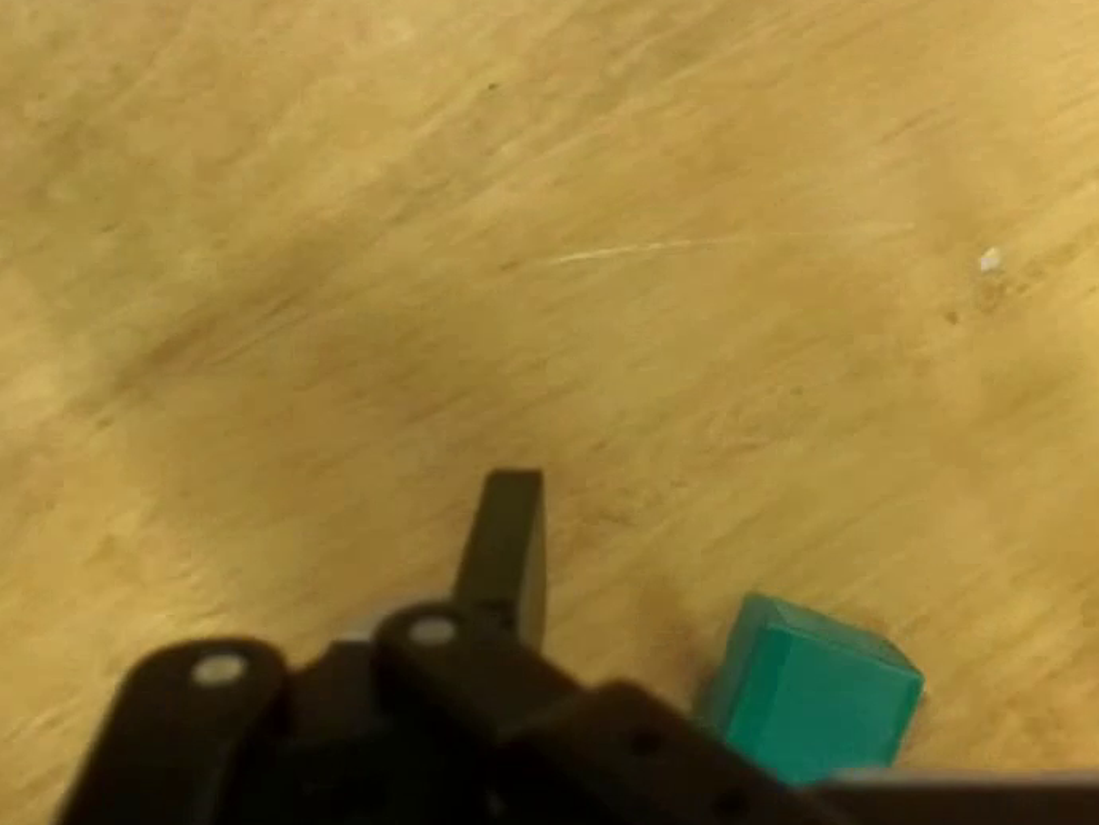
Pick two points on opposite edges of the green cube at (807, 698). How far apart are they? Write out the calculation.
Actual span ~ 3.8 cm
Edge pixels: (723, 664), (903, 737)
Span in pixels = sqrt((903 - 723)**2 + (737 - 664)**2) = 194 px
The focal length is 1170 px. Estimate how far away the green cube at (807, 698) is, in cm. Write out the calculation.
Distance = focal length * actual span / span in pixels = 1170 * 3.8 / 194 = 22.9 cm
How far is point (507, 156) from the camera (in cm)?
24.4
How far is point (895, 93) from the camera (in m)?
0.249
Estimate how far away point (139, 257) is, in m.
0.239
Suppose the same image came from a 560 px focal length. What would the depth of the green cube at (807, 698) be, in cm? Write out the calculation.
Distance = focal length * actual span / span in pixels = 560 * 3.8 / 194 = 11.0 cm
